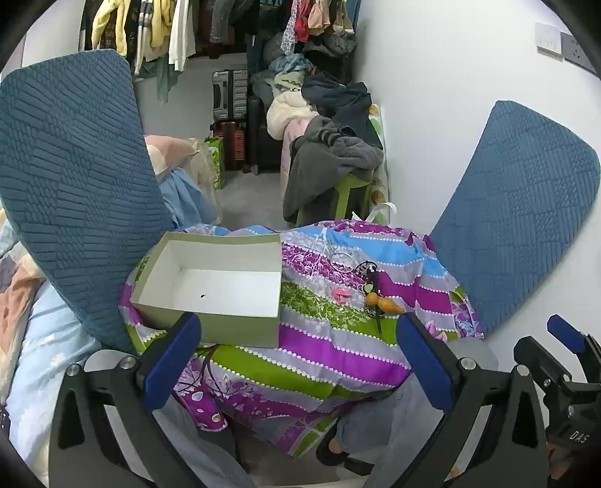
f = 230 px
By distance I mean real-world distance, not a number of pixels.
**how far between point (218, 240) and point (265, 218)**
roughly 933 mm

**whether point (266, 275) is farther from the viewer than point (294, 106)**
no

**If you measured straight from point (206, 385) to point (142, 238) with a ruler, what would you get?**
roughly 313 mm

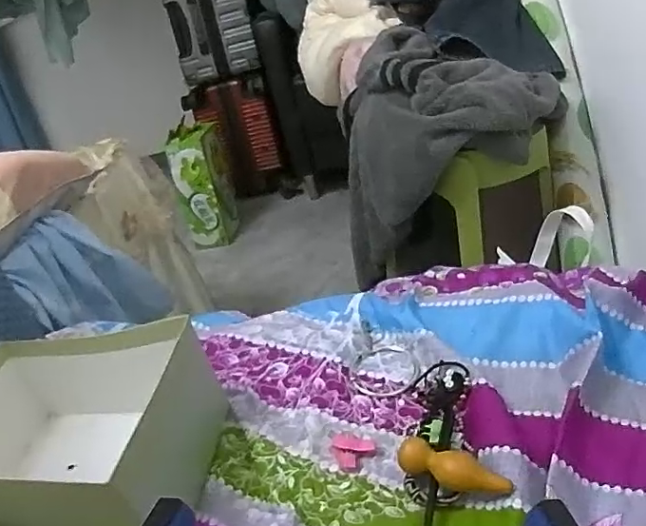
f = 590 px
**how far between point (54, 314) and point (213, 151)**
roughly 1073 mm

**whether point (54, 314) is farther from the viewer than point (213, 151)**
no

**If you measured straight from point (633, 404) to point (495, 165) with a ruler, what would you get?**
roughly 524 mm

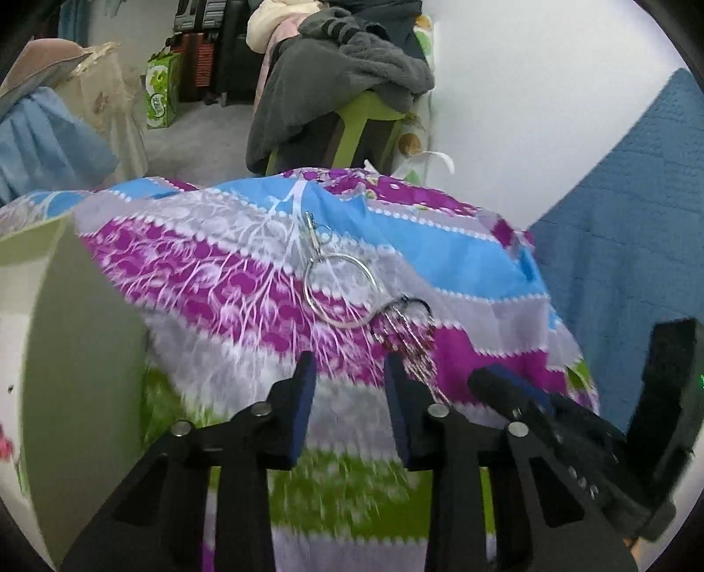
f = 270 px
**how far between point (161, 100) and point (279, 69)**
roughly 746 mm

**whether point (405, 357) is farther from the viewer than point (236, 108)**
no

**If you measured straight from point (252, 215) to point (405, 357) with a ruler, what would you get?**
roughly 162 mm

